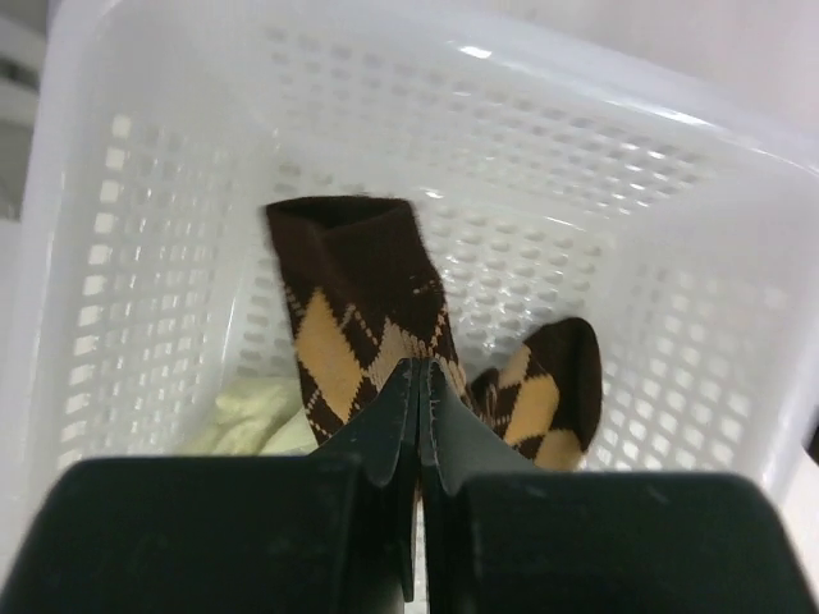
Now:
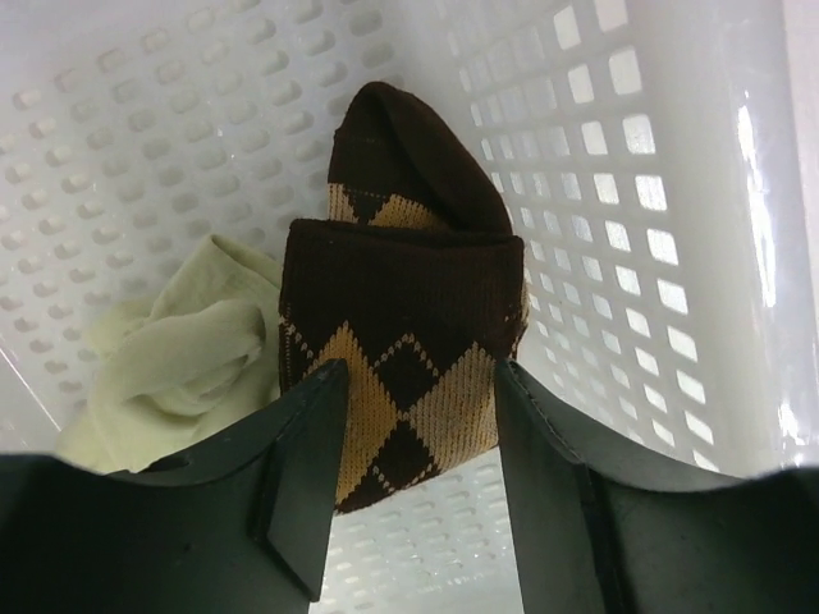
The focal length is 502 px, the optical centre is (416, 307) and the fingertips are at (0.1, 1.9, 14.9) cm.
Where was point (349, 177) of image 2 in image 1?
[537, 350]
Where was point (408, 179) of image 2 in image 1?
[568, 379]
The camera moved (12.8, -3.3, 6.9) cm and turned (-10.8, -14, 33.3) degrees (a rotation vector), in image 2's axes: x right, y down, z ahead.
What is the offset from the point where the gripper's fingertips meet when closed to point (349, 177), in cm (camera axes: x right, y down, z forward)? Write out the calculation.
Same point in image 1: (537, 350)
Lens distortion: small
Without the rotation = (537, 350) rotated by (10.8, 14, -33.3) degrees = (650, 140)
Shift in x = 650 − 349 = 301 px
Pixels from centre = 650 − 416 = 234 px
Depth = (focal length × move right − pixels from centre × move ahead) ÷ shift = (502 × 12.8 − 234 × 6.9) ÷ 301 = (6425.6 − 1614.6) ÷ 301 = 4811 ÷ 301 = 16.0 cm
Right of the camera = (x − centre x) × depth ÷ focal length = (349 − 416) × 16.0 ÷ 502 = -2.1 cm
Down from the camera = (y − centre y) × depth ÷ focal length = (177 − 307) × 16.0 ÷ 502 = -4.1 cm
From the fingertips = (right, down, depth) − fingertips = (-2.1, -4.1, 16.0) − (0.1, 1.9, 14.9) = (-2.2, -6.0, 1.1) cm
If I closed now, would that point be between the fingertips? no
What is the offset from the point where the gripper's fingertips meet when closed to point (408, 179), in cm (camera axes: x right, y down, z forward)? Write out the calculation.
Same point in image 1: (568, 379)
Lens distortion: small
Without the rotation = (568, 379) rotated by (10.8, 14, -33.3) degrees = (700, 146)
Shift in x = 700 − 408 = 292 px
Pixels from centre = 700 − 416 = 284 px
Depth = (focal length × move right − pixels from centre × move ahead) ÷ shift = (502 × 12.8 − 284 × 6.9) ÷ 292 = (6425.6 − 1959.6) ÷ 292 = 4466 ÷ 292 = 15.3 cm
Right of the camera = (x − centre x) × depth ÷ focal length = (408 − 416) × 15.3 ÷ 502 = -0.2 cm
Down from the camera = (y − centre y) × depth ÷ focal length = (179 − 307) × 15.3 ÷ 502 = -3.9 cm
From the fingertips = (right, down, depth) − fingertips = (-0.2, -3.9, 15.3) − (0.1, 1.9, 14.9) = (-0.3, -5.8, 0.4) cm
If I closed now, would that point be between the fingertips? no
